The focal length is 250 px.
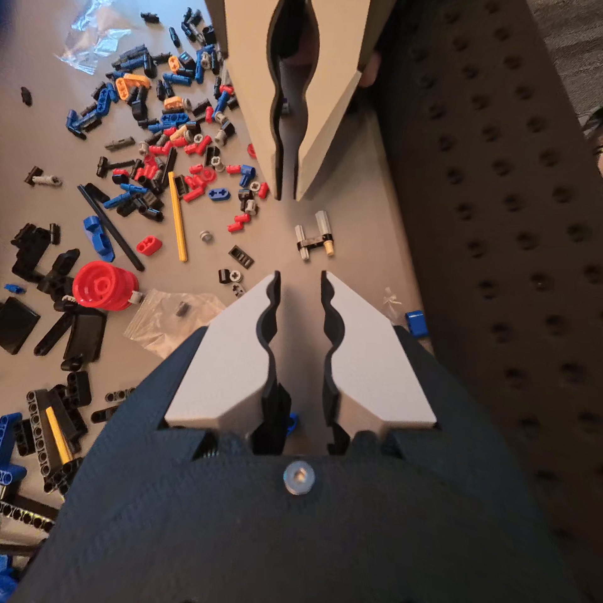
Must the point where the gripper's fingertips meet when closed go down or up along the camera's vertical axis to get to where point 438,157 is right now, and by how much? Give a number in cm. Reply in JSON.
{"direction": "up", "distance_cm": 6.6}

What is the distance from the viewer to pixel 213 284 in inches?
6.77

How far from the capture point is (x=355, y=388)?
0.07m

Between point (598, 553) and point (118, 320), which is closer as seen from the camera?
point (598, 553)

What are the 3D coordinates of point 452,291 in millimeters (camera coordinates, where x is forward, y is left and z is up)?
(132, -79, 5)

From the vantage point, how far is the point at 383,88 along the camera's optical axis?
0.16 meters

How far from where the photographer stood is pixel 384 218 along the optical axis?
16.1 cm

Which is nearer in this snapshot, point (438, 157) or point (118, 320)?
point (438, 157)

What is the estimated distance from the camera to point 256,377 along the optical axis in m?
0.07

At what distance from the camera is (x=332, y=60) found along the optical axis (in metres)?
0.11

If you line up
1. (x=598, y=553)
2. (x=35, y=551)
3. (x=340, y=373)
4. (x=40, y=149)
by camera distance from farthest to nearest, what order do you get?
1. (x=40, y=149)
2. (x=35, y=551)
3. (x=598, y=553)
4. (x=340, y=373)

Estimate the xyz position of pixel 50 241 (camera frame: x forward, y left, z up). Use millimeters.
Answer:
(193, 192, 45)

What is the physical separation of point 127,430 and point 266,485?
0.124 feet

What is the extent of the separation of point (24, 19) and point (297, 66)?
0.29 m

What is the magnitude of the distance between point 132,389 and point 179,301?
0.205 ft

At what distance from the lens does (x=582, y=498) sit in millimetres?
106

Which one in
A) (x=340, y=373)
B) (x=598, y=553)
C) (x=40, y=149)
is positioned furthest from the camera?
(x=40, y=149)

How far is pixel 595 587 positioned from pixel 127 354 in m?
0.26

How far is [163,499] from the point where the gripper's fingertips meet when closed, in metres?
0.12

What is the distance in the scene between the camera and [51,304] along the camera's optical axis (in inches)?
7.41

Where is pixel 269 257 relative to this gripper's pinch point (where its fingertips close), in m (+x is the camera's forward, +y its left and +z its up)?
(0.017, 0.021, 0.014)

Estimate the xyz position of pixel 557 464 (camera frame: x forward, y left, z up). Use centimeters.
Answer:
(11.0, -11.1, -7.0)

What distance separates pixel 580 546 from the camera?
0.340 feet

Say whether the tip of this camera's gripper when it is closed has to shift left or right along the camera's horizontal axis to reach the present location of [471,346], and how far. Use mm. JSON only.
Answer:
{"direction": "right", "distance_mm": 84}

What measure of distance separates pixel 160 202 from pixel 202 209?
0.03m

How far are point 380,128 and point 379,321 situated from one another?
145mm

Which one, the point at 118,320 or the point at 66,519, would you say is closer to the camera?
the point at 66,519
